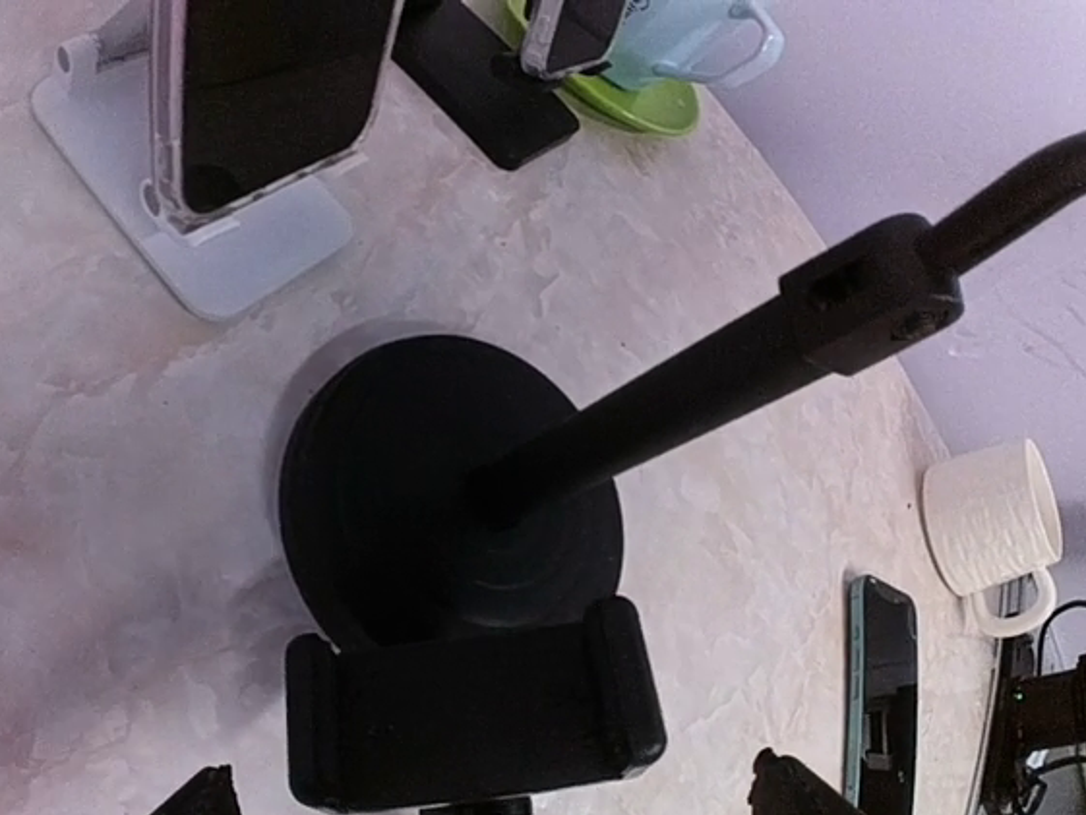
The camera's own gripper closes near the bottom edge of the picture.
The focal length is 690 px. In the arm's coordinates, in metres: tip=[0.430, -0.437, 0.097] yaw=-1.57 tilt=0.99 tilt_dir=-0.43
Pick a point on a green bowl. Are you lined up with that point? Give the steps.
Green bowl: pixel (633, 101)
Going straight down, the gripper lands at: (392, 790)
Error right in the image ≈ 0.142 m
Error up in the image ≈ 0.336 m
Image right, in the arm's axes = (cos(yaw), sin(yaw)) = (cos(-1.57), sin(-1.57)) = (0.001, -1.000)
Image up, in the arm's axes = (-sin(yaw), cos(yaw)) = (1.000, 0.001)
Move = error right · image right + error up · image up = 0.142 · (0.001, -1.000) + 0.336 · (1.000, 0.001) = (0.336, -0.142) m
Goal = tip + move = (0.430, -0.437) + (0.336, -0.142) = (0.766, -0.579) m
Length of the move = √(0.336² + (-0.142)²) = 0.365 m
Lined up (within 0.02 m)? 0.365 ≥ 0.02, so no
